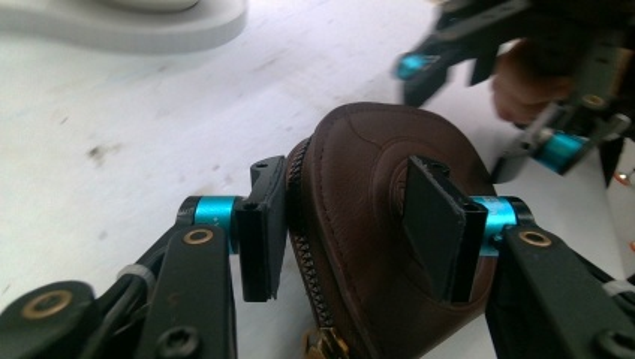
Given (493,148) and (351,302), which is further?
(493,148)

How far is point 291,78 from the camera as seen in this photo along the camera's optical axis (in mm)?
229

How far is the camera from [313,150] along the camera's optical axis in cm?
10.4

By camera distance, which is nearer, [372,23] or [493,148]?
[493,148]

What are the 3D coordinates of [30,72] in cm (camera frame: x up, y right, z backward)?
(5.5, -14.6, -16.5)

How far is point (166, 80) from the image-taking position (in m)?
0.191

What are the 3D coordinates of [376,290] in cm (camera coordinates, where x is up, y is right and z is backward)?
(-3.2, 1.7, -9.3)

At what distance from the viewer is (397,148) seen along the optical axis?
126 millimetres

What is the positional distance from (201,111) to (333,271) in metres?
0.131

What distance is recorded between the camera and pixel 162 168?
149mm

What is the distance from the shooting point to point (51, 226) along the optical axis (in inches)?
4.67

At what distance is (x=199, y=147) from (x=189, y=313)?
127mm

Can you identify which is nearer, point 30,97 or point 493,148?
point 30,97

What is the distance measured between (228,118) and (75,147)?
0.239ft

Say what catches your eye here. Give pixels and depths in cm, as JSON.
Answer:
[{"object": "pouch", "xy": [367, 195], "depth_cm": 10.5}]

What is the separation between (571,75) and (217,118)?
199 millimetres

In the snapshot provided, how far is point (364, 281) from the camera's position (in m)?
0.092

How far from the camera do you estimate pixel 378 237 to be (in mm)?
100
